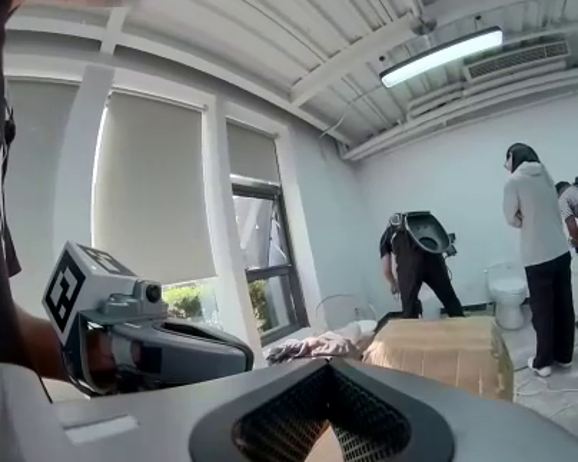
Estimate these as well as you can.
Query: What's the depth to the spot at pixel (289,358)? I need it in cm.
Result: I'd estimate 99.7 cm.
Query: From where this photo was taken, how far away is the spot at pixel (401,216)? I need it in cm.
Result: The camera is 164.5 cm from the spot at pixel (401,216).
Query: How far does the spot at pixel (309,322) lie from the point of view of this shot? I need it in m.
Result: I'd say 2.100 m.
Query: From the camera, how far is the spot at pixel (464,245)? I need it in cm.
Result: About 217.0 cm from the camera.
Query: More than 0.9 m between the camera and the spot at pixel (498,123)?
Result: yes
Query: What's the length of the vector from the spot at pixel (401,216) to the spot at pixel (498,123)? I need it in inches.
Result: roughly 82.3 in
